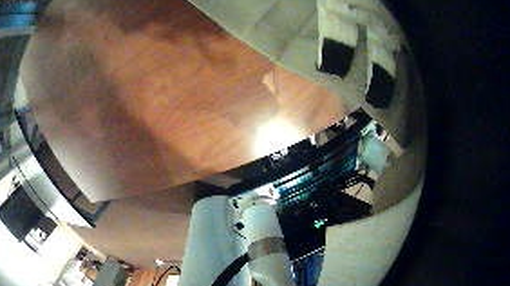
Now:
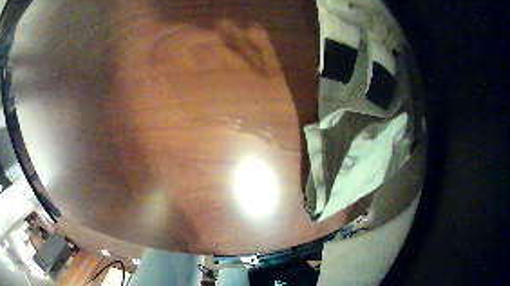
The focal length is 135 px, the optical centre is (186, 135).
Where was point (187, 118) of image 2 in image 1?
[130, 56]
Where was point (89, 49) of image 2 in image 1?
[78, 53]
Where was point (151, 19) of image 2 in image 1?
[100, 24]
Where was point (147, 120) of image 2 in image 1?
[114, 69]
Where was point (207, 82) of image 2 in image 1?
[131, 35]
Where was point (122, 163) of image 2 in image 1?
[110, 105]
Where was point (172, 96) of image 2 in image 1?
[120, 50]
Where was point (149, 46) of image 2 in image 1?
[104, 35]
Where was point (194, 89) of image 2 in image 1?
[128, 41]
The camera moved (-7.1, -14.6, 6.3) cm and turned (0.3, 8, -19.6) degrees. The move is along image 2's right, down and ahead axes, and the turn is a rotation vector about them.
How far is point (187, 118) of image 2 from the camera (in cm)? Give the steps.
Same point in image 1: (130, 56)
Lens distortion: too large to triangulate
Depth ≈ 12.5 cm
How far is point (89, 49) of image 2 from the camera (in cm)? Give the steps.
Same point in image 1: (78, 53)
Lens distortion: too large to triangulate
Depth ≈ 11.5 cm
